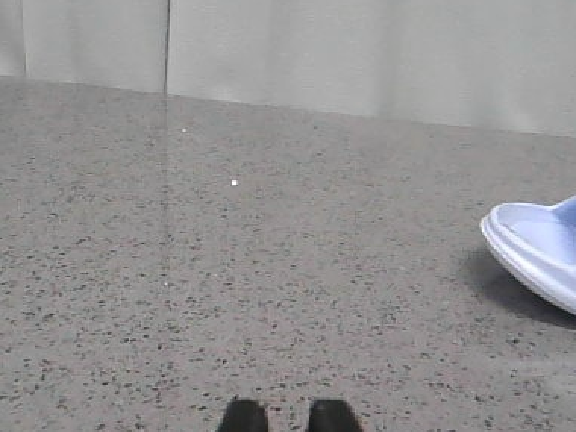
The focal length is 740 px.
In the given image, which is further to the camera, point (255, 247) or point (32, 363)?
point (255, 247)

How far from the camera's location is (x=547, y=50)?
1.991 ft

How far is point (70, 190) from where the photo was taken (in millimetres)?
423

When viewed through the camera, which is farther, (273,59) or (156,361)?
(273,59)

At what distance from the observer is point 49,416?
0.796 feet

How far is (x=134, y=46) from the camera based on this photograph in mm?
631

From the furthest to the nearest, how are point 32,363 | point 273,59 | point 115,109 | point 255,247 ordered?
point 273,59
point 115,109
point 255,247
point 32,363

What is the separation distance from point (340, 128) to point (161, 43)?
16.7 cm

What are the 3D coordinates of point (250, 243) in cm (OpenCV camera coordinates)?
(-1.9, 1.4, 37.8)

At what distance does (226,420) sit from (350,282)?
0.815ft

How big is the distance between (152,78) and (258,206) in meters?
0.26

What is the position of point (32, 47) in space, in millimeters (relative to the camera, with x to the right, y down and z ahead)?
(-217, -142, 644)

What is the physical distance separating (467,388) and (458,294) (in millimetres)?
74

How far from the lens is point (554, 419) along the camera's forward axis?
0.871 ft

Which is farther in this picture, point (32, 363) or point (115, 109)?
point (115, 109)

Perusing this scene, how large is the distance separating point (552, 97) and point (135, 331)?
452 millimetres

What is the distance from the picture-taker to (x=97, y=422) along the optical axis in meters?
0.24

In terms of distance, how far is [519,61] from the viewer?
0.61 metres

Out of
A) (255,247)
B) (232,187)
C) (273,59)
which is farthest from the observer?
(273,59)

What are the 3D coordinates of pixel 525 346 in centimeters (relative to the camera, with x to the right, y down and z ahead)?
(9.9, 5.4, 31.0)

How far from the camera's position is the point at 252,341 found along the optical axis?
0.29 meters

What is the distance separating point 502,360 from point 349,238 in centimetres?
11.9

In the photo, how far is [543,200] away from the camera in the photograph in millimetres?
475
